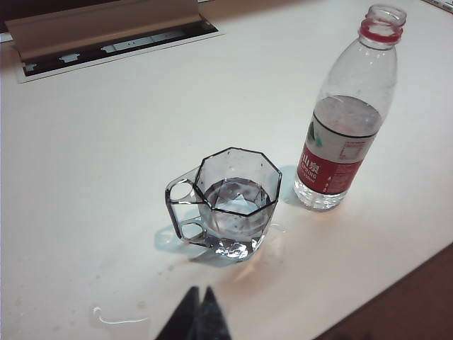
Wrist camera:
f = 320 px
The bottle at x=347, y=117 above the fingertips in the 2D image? yes
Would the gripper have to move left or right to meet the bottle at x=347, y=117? right
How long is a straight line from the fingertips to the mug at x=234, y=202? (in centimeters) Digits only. 26.9
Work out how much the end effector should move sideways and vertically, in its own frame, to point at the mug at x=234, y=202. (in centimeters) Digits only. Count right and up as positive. (0.9, -12.8)
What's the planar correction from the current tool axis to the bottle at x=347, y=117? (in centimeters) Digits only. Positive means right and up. (11.4, -2.2)
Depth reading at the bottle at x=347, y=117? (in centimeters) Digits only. 29.8
